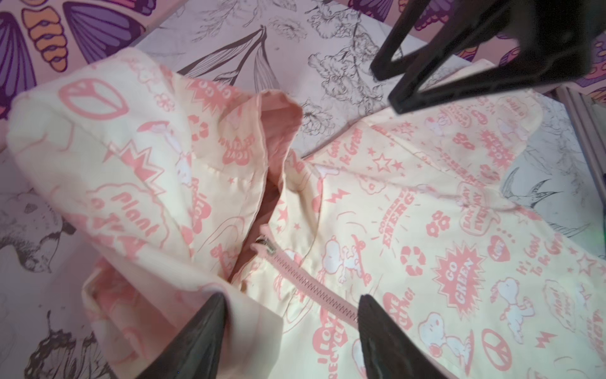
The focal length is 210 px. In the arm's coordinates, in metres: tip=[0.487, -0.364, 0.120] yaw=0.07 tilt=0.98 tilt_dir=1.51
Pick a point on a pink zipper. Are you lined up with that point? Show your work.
Pink zipper: at (331, 302)
Going straight down, the gripper lands at: (274, 307)
Gap right in the image ≈ 0.052 m
Gap up in the image ≈ 0.004 m
Image right, in the arm's axes = (cos(yaw), sin(yaw)) = (cos(0.07), sin(0.07)) = (0.998, 0.070)
Image up, in the arm's axes = (-sin(yaw), cos(yaw)) = (-0.070, 0.998)
Move = gap right × image right + gap up × image up = 0.052 × (0.998, 0.070) + 0.004 × (-0.070, 0.998) = (0.052, 0.008) m
Target = tip + move = (0.487, -0.364) + (0.052, 0.008) = (0.539, -0.356) m
Distance to move = √(0.052² + 0.008²) = 0.053 m
Lined up (within 0.02 m)? 0.053 ≥ 0.02, so no
